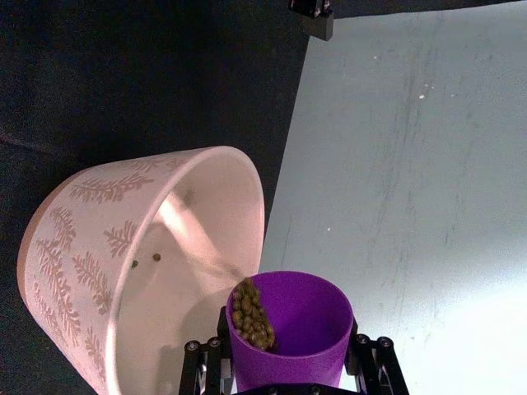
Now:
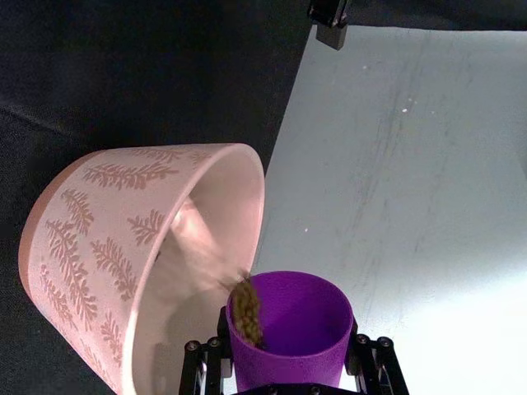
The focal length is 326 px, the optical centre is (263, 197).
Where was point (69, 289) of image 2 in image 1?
[57, 305]
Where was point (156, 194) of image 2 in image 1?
[131, 205]
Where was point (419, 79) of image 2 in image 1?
[434, 63]
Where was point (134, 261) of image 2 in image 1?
[109, 273]
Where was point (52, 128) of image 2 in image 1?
[38, 149]
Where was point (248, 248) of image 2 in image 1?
[252, 252]
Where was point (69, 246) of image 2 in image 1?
[55, 263]
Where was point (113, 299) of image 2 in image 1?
[92, 314]
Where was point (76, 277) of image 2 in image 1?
[61, 293]
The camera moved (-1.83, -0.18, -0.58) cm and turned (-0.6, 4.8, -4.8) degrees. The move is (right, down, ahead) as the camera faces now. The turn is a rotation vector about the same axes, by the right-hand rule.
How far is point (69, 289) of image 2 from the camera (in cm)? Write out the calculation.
Match in image 1: (57, 305)
Lens distortion: small
With the camera's turn undone = (57, 305) rotated by (0.6, -4.8, 4.8) degrees = (8, 288)
Shift in x = 8 − 69 = -61 px
Pixels from centre = 8 − 263 = -255 px
Depth = (focal length × move right − pixels from centre × move ahead) ÷ shift = (326 × (-1.83) − (-255) × (-0.58)) ÷ (-61) = (-596.58 − 147.9) ÷ (-61) = -744.48 ÷ (-61) = 12.2 cm
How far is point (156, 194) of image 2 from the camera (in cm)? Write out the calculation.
Match in image 1: (131, 205)
Lens distortion: small
With the camera's turn undone = (131, 205) rotated by (0.6, -4.8, 4.8) degrees = (98, 189)
Shift in x = 98 − 156 = -58 px
Pixels from centre = 98 − 263 = -165 px
Depth = (focal length × move right − pixels from centre × move ahead) ÷ shift = (326 × (-1.83) − (-165) × (-0.58)) ÷ (-58) = (-596.58 − 95.7) ÷ (-58) = -692.28 ÷ (-58) = 11.9 cm
